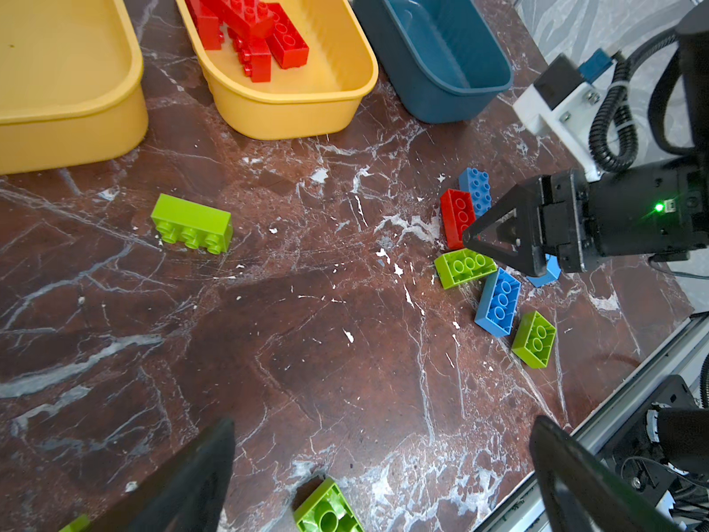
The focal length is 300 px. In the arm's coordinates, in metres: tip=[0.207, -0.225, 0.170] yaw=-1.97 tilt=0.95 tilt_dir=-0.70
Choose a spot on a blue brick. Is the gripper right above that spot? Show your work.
Blue brick: pixel (496, 307)
Where the gripper would land: (298, 420)
Offset right in the image ≈ 0.191 m
Offset up in the image ≈ 0.097 m
Image right, in the arm's axes = (cos(yaw), sin(yaw)) = (cos(-1.97), sin(-1.97)) = (-0.389, -0.921)
Image up, in the arm's axes = (-sin(yaw), cos(yaw)) = (0.921, -0.389)
Move = offset right * image right + offset up * image up = 0.191 * (-0.389, -0.921) + 0.097 * (0.921, -0.389) = (0.015, -0.214) m
New position = tip + move = (0.207, -0.225) + (0.015, -0.214) = (0.222, -0.439) m
Distance to move = sqrt(0.015^2 + (-0.214)^2) = 0.215 m
Lined up (within 0.02 m)? 0.215 >= 0.02, so no
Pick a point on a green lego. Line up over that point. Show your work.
Green lego: pixel (461, 267)
Where the gripper would land: (298, 420)
Offset right in the image ≈ 0.152 m
Offset up in the image ≈ 0.135 m
Image right, in the arm's axes = (cos(yaw), sin(yaw)) = (cos(-1.97), sin(-1.97)) = (-0.389, -0.921)
Image up, in the arm's axes = (-sin(yaw), cos(yaw)) = (0.921, -0.389)
Move = offset right * image right + offset up * image up = 0.152 * (-0.389, -0.921) + 0.135 * (0.921, -0.389) = (0.065, -0.193) m
New position = tip + move = (0.207, -0.225) + (0.065, -0.193) = (0.272, -0.418) m
Distance to move = sqrt(0.065^2 + (-0.193)^2) = 0.204 m
Lined up already (within 0.02 m)? 0.204 >= 0.02, so no
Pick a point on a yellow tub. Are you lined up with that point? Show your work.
Yellow tub: pixel (51, 61)
Where the gripper would land: (298, 420)
Offset right in the image ≈ -0.226 m
Offset up in the image ≈ 0.252 m
Image right, in the arm's axes = (cos(yaw), sin(yaw)) = (cos(-1.97), sin(-1.97)) = (-0.389, -0.921)
Image up, in the arm's axes = (-sin(yaw), cos(yaw)) = (0.921, -0.389)
Move = offset right * image right + offset up * image up = -0.226 * (-0.389, -0.921) + 0.252 * (0.921, -0.389) = (0.320, 0.110) m
New position = tip + move = (0.207, -0.225) + (0.320, 0.110) = (0.527, -0.115) m
Distance to move = sqrt(0.320^2 + 0.110^2) = 0.338 m
Lined up (within 0.02 m)? 0.338 >= 0.02, so no
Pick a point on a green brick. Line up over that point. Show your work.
Green brick: pixel (535, 333)
Where the gripper would land: (298, 420)
Offset right in the image ≈ 0.243 m
Offset up in the image ≈ 0.075 m
Image right, in the arm's axes = (cos(yaw), sin(yaw)) = (cos(-1.97), sin(-1.97)) = (-0.389, -0.921)
Image up, in the arm's axes = (-sin(yaw), cos(yaw)) = (0.921, -0.389)
Move = offset right * image right + offset up * image up = 0.243 * (-0.389, -0.921) + 0.075 * (0.921, -0.389) = (-0.025, -0.253) m
New position = tip + move = (0.207, -0.225) + (-0.025, -0.253) = (0.182, -0.478) m
Distance to move = sqrt((-0.025)^2 + (-0.253)^2) = 0.254 m
Lined up already (within 0.02 m)? 0.254 >= 0.02, so no
